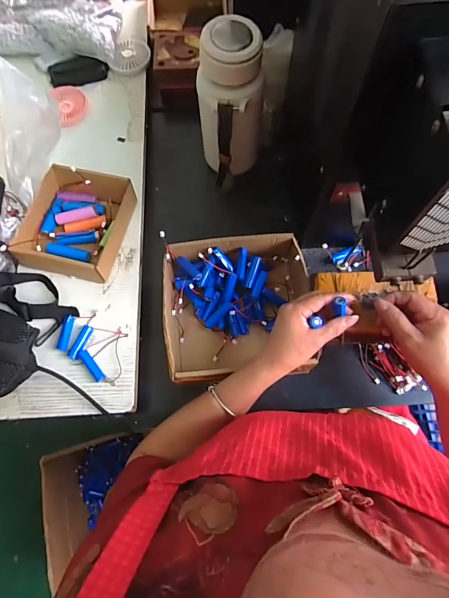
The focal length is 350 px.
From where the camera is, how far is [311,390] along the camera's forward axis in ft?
1.67

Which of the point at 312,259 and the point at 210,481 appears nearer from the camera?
the point at 210,481

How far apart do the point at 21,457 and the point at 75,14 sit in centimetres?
129.0

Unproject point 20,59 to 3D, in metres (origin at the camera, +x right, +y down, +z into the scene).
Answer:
(-0.410, -0.483, 0.699)

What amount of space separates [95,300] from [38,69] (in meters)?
0.53

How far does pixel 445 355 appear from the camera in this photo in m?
0.37

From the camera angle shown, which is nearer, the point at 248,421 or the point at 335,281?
the point at 248,421

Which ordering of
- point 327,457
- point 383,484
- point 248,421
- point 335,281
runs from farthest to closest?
point 335,281 → point 248,421 → point 327,457 → point 383,484

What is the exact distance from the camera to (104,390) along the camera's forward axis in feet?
1.57

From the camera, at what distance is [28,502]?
1.17 metres

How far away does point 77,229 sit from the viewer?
550 millimetres

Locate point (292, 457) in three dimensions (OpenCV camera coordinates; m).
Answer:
(0.060, 0.140, 0.307)

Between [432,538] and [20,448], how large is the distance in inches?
53.18

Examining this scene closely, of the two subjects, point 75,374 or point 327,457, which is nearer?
point 327,457

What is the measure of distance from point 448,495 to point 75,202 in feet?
1.95

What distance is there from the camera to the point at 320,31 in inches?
15.44

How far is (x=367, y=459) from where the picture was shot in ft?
0.96

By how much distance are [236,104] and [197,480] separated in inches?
18.50

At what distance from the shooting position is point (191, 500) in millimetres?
261

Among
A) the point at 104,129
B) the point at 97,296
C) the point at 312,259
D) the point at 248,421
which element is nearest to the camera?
the point at 248,421

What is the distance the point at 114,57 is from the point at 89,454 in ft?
3.55

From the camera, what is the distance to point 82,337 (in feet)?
1.64

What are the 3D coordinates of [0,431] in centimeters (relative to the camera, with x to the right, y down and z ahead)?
(-78.7, 46.7, 122.1)
